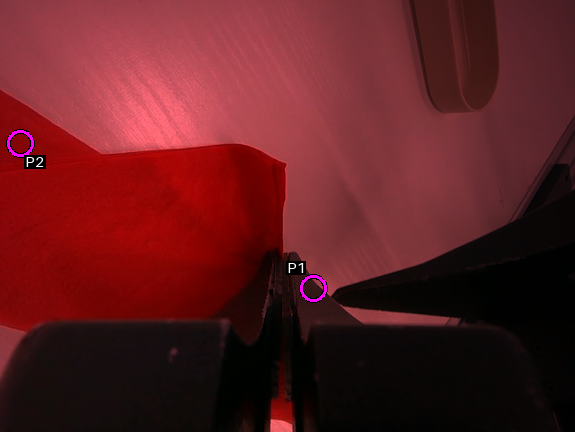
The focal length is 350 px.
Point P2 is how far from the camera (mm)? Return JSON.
{"value_mm": 93}

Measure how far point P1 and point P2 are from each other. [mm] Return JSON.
{"value_mm": 89}

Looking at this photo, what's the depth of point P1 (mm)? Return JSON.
{"value_mm": 102}

